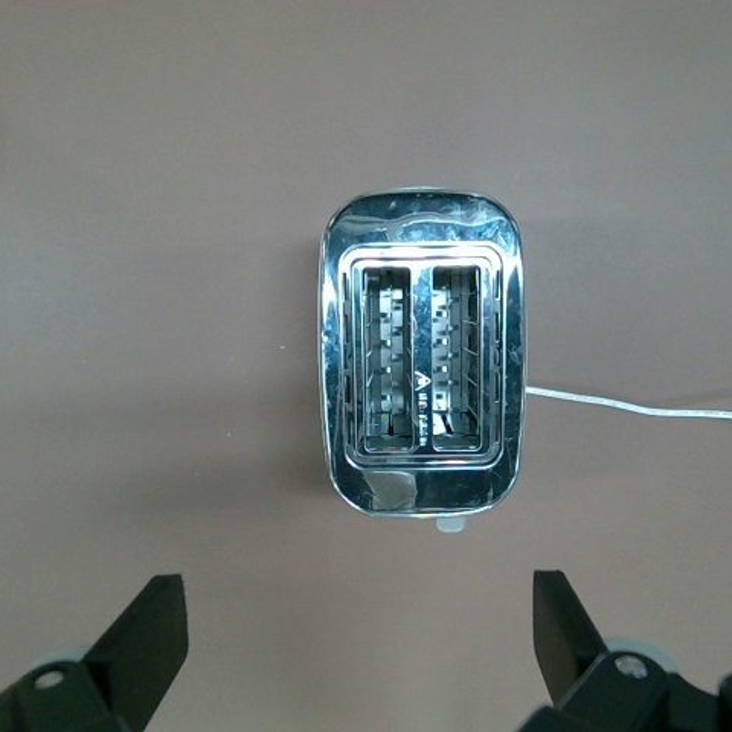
Query: Q: fingertip offset to the toaster located at <421, 374> in gripper frame?
Result: It needs 3.1 cm right, 2.3 cm up and 28.2 cm forward.
